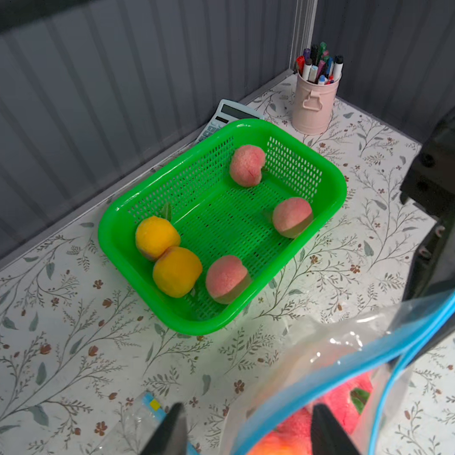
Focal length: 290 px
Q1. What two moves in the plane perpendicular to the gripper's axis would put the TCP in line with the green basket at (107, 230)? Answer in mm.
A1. 217mm left; 77mm down

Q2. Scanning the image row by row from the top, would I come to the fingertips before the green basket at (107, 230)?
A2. no

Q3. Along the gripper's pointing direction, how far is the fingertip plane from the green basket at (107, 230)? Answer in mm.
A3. 341mm

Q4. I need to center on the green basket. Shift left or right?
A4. left

